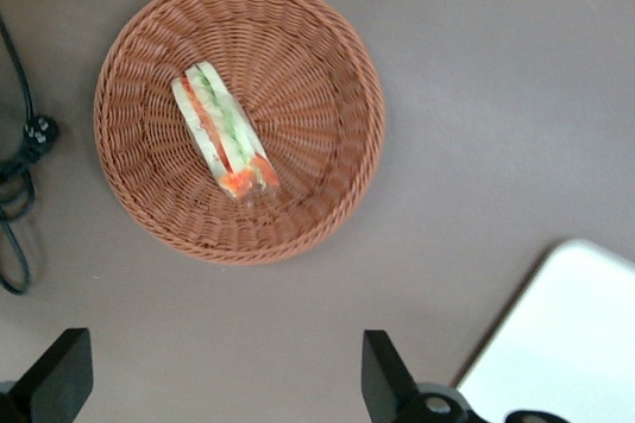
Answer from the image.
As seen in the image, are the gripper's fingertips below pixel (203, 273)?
Yes.
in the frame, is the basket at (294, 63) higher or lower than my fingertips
Higher.
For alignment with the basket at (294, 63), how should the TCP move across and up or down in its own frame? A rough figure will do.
5 centimetres to the right, then 13 centimetres up.
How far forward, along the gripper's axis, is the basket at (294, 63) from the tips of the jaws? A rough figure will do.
35 centimetres.
